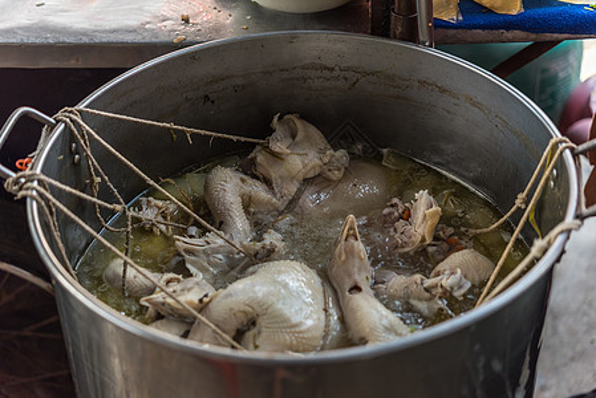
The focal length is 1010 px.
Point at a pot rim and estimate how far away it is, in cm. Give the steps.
Location: (313, 357)
Edge pixels: (43, 258), (572, 218)
Span in pixels = √((572 − 43)² + (258 − 218)²) = 531 px
True span ≈ 44.0 cm
Depth = focal length × true span / span in pixels = 1010 × 44.0 / 531 = 83.7 cm
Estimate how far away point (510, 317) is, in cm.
84.8
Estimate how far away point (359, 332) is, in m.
0.966
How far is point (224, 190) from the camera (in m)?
1.160
